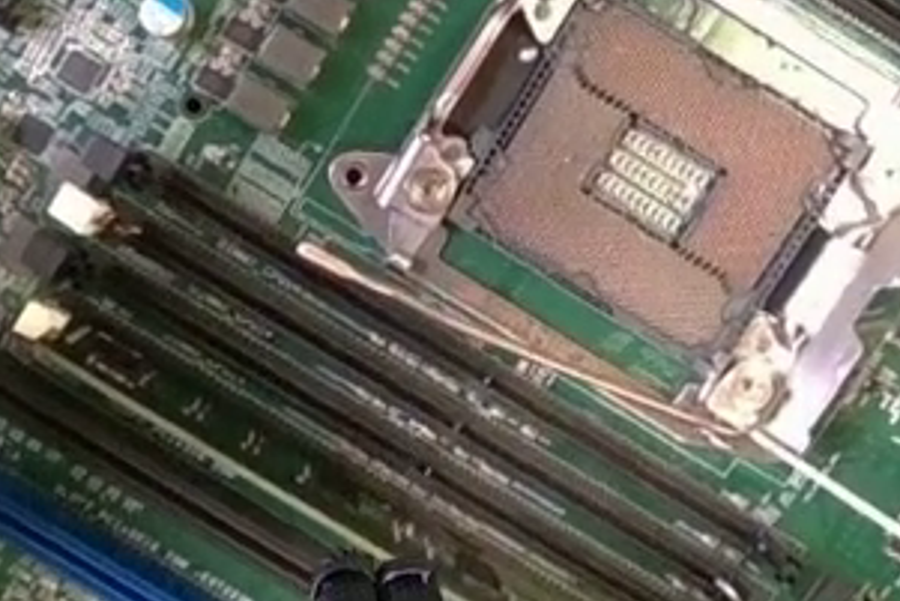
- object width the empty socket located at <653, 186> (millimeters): 57
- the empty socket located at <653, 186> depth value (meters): 0.216
